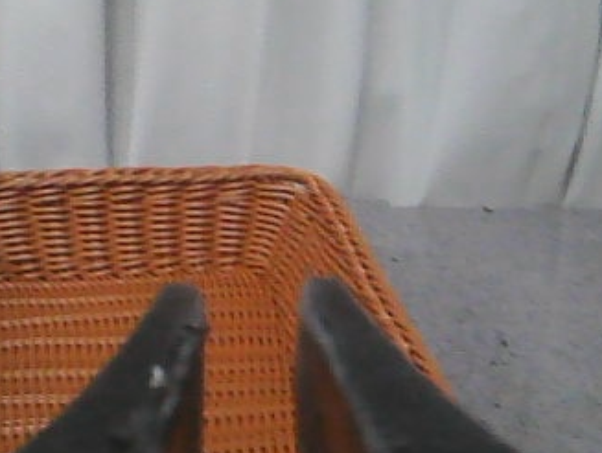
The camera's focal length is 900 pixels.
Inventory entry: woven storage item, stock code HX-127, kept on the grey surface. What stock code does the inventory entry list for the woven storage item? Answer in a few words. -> Stock code HX-127
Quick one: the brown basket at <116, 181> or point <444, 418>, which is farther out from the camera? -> brown basket at <116, 181>
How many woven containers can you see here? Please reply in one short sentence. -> There is one woven container.
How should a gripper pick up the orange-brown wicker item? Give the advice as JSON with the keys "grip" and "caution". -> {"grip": "Close the fingers over the rim from above", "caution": "Squeeze gently so the weave is not crushed or snagged"}
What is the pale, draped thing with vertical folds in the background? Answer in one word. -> Curtain
